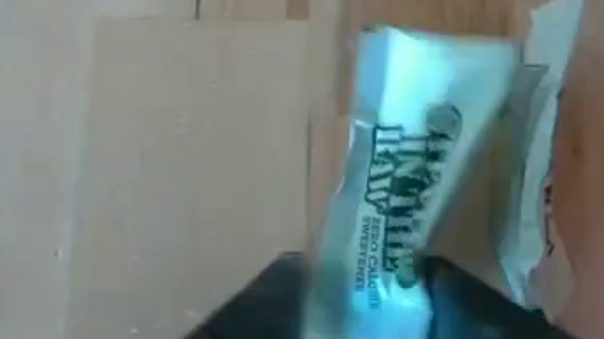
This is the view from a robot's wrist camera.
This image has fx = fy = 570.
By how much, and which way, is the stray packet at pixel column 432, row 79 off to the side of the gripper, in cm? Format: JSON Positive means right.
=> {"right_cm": 1.2}
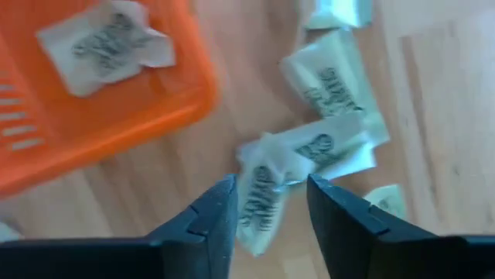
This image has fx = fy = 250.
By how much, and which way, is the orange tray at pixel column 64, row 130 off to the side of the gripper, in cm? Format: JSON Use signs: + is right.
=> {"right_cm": -10.7}
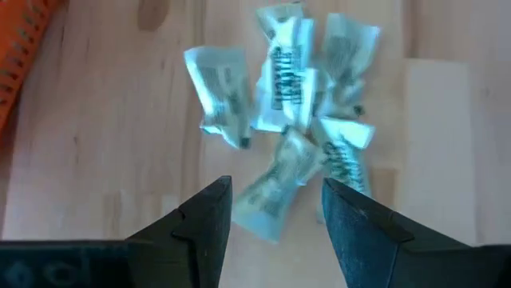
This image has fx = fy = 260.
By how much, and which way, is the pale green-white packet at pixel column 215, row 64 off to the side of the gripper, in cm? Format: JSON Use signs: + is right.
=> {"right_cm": -3.3}
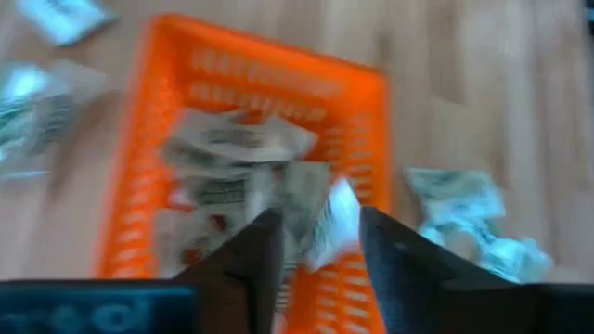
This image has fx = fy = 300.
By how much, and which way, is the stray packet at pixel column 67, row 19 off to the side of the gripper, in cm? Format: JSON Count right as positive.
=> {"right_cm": -13.2}
